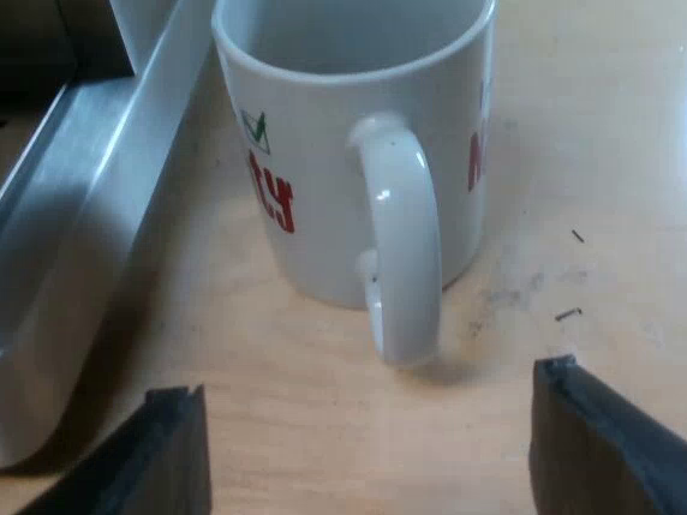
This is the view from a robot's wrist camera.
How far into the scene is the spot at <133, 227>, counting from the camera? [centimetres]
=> 26 centimetres
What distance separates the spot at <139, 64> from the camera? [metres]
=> 0.28 metres
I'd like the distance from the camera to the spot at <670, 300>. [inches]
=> 10 inches
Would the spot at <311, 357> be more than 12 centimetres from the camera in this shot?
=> Yes
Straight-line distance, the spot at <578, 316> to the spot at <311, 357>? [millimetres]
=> 93 millimetres
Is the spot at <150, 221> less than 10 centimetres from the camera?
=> No
